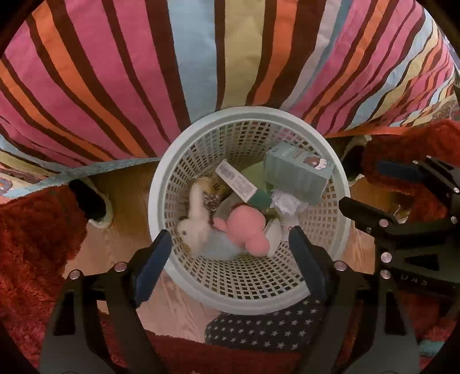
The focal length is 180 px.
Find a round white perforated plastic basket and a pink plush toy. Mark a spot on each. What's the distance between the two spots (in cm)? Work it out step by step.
Round white perforated plastic basket: at (245, 284), depth ~ 21.5 cm
Pink plush toy: at (245, 225), depth ~ 21.6 cm
Difference in the image plane ~ 8.6 cm
Depth difference = 21.6 - 21.5 = 0.1 cm
Distance = sqrt(difference in the image plane**2 + depth difference**2) = sqrt(8.6**2 + 0.1**2) = 8.6 cm
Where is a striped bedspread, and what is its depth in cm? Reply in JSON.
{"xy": [103, 82], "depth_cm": 9.6}
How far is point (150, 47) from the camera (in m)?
0.09
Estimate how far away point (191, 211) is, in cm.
20.9
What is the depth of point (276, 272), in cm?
23.2
